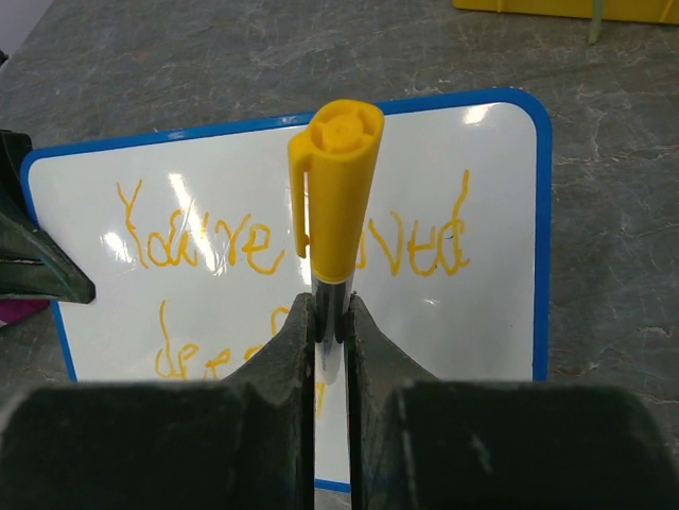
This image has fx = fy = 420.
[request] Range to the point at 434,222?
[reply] 19.1 cm
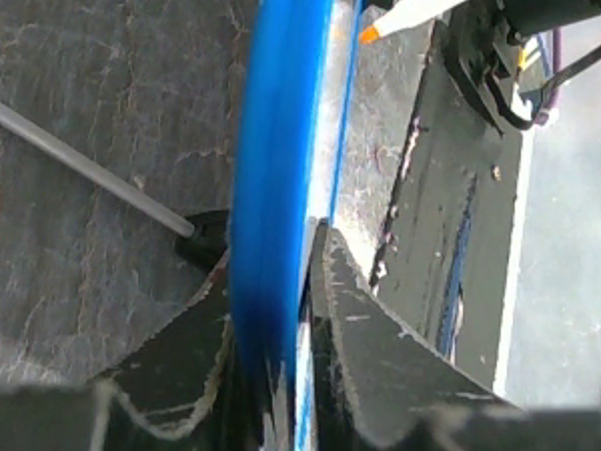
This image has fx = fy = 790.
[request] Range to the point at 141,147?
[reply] 24.4 cm
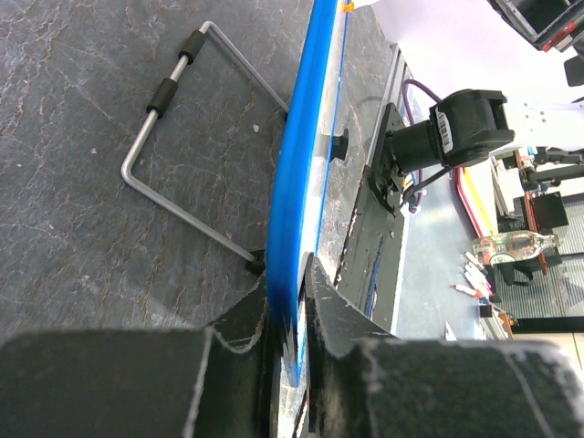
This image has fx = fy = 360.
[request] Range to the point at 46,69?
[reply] 17.0 cm
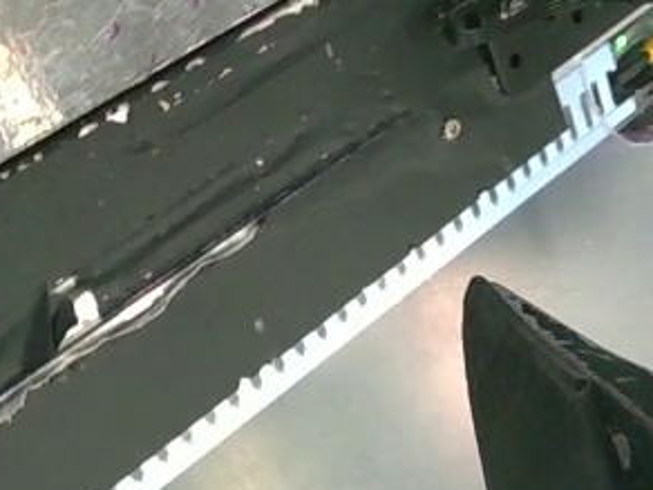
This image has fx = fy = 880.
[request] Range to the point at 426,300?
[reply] 37.4 cm
